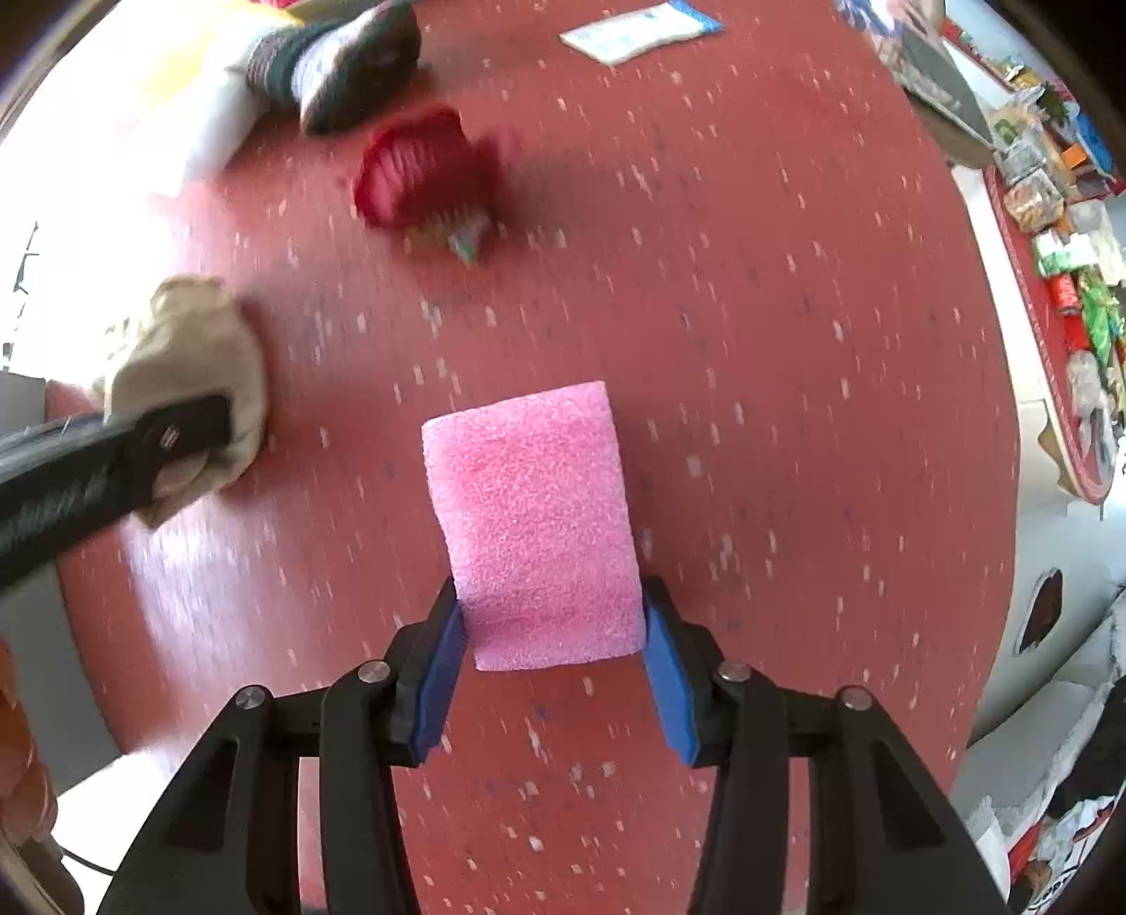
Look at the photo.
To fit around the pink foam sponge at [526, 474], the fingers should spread 4.6cm.
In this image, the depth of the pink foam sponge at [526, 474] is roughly 10.5cm.
